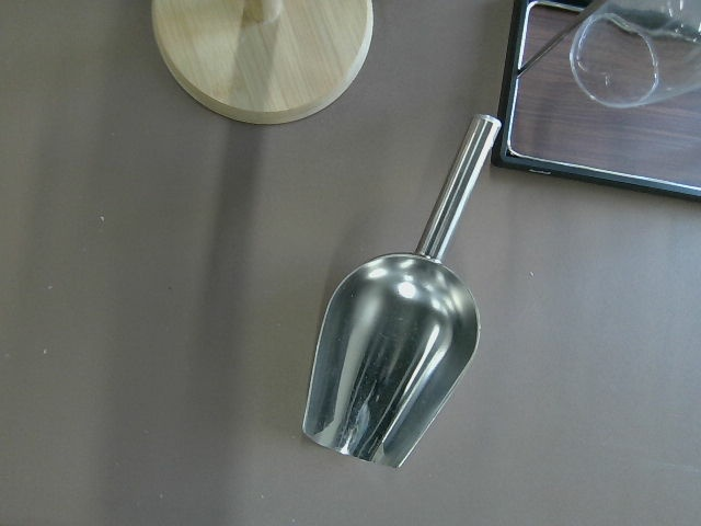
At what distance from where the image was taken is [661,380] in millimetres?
369

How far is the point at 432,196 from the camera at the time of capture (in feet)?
1.181

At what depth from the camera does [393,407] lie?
1.091 ft

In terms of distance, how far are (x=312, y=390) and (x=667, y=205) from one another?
0.291 m

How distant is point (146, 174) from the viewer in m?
0.345

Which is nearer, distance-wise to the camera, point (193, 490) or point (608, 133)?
point (193, 490)

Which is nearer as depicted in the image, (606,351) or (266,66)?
(266,66)

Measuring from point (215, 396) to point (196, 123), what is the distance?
18.7cm

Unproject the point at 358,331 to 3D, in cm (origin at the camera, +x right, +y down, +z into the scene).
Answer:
(0.4, 4.6, 32.9)

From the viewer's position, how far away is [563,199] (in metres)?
0.367

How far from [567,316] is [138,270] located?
0.993ft

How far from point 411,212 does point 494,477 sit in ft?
0.644

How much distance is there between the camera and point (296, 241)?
352 mm

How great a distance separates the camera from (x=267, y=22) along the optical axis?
0.345 metres

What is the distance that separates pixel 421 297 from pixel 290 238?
99 mm

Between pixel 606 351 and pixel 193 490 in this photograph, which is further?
pixel 606 351

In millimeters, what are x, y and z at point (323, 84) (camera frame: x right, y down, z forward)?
(-19, -121, 348)

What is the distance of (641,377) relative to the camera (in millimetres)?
368

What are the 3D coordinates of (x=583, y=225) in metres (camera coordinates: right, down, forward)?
(0.168, -0.026, 0.368)

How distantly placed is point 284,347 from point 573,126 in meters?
0.260

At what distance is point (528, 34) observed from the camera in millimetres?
364
